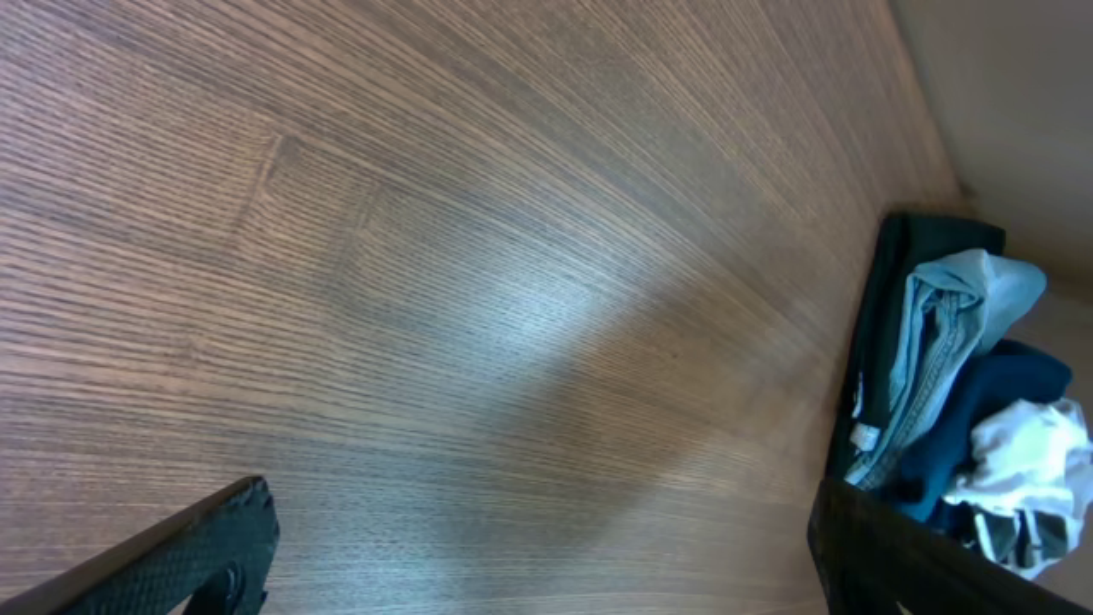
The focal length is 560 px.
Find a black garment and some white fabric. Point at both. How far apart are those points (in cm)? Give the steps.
Black garment: pixel (919, 238), depth ≈ 48.1 cm
White fabric: pixel (1030, 443), depth ≈ 48.1 cm
Offset across the image ≈ 20.5 cm
Depth offset = 48.1 − 48.1 = 0.0 cm
Straight-line distance = √(offset across the image² + depth offset²) = √(20.5² + 0.0²) = 20.5 cm
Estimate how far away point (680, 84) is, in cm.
28.7
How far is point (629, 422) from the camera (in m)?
0.340
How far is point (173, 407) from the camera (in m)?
0.182
